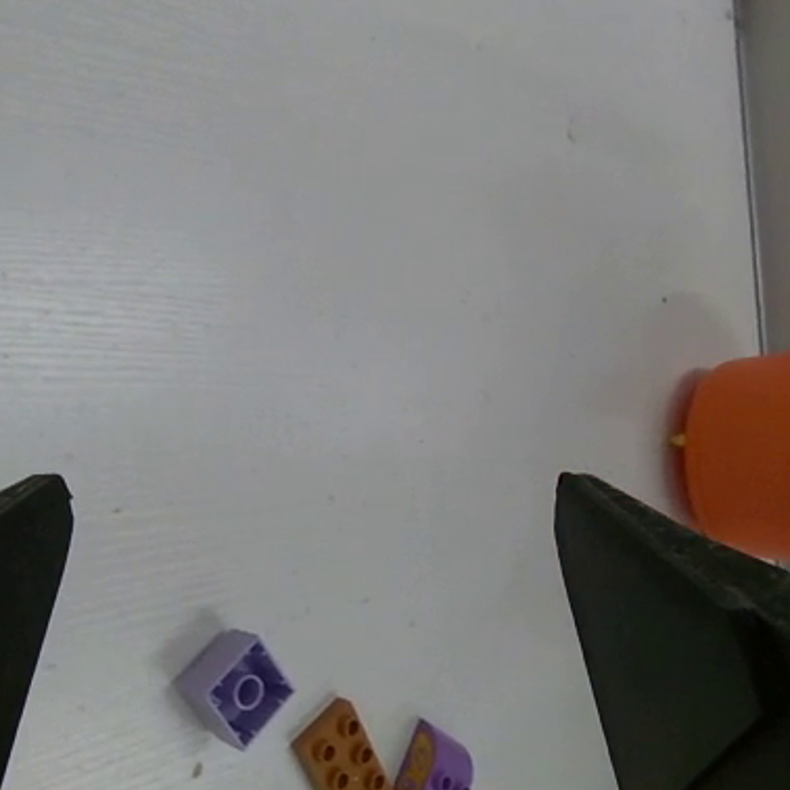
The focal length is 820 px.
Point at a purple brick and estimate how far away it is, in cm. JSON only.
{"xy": [233, 684], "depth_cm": 31.3}
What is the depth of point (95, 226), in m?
0.31
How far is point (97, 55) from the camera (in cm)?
31.2
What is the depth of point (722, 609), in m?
0.09
